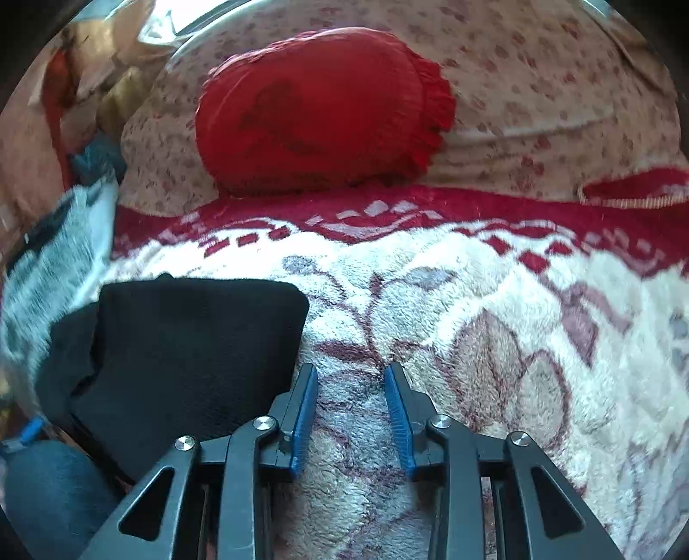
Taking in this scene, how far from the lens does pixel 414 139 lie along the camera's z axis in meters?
0.303

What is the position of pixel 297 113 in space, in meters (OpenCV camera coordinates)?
(-0.066, -0.256, 0.285)

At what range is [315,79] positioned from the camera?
255 millimetres

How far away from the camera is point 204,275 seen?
206 mm

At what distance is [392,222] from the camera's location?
205 millimetres

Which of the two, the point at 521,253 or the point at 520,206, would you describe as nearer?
the point at 521,253

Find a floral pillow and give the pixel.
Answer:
(538, 86)

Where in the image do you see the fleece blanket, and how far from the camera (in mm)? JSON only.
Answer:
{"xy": [473, 327], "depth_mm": 122}

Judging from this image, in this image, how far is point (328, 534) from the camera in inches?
3.06

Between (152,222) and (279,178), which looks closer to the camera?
(279,178)

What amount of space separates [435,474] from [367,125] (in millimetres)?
358

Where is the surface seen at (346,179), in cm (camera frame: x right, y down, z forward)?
(0.1, -17.3, 33.8)

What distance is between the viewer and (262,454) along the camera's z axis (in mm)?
67

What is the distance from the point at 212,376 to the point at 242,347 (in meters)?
0.022

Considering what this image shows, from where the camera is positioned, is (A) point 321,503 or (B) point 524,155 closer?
(A) point 321,503

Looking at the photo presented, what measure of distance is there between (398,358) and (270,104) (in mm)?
368

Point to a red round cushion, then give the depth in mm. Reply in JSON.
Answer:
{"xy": [318, 112], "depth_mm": 280}

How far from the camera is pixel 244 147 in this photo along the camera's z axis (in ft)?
1.069

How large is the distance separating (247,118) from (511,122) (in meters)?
0.403

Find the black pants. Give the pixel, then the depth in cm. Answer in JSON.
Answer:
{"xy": [189, 344], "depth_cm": 13.2}

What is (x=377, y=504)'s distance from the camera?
0.274ft
